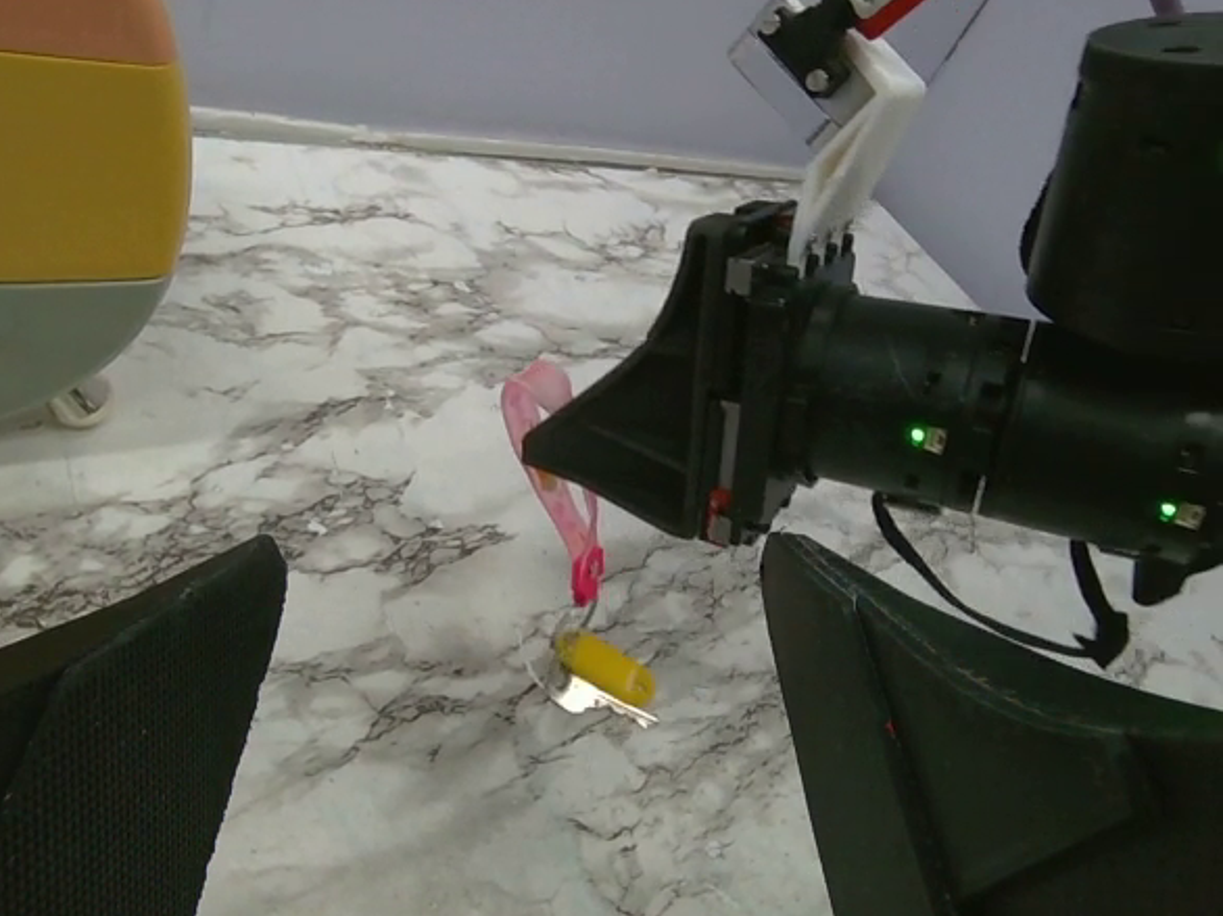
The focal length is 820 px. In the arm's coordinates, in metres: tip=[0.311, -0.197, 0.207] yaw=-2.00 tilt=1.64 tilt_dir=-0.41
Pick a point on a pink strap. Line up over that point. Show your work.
Pink strap: pixel (535, 393)
Going straight down, the gripper lands at: (351, 874)
Gap right in the picture ≈ 0.027 m
Gap up in the picture ≈ 0.136 m
Picture right, in the arm's axes = (cos(yaw), sin(yaw)) = (cos(-2.00), sin(-2.00)) = (-0.416, -0.909)
Picture up, in the arm's axes = (-sin(yaw), cos(yaw)) = (0.909, -0.416)
Move = gap right × picture right + gap up × picture up = 0.027 × (-0.416, -0.909) + 0.136 × (0.909, -0.416) = (0.112, -0.081) m
Target = tip + move = (0.311, -0.197) + (0.112, -0.081) = (0.423, -0.278) m
Length of the move = √(0.112² + (-0.081)²) = 0.138 m
Lined up before moving (within 0.02 m)? 0.138 ≥ 0.02, so no
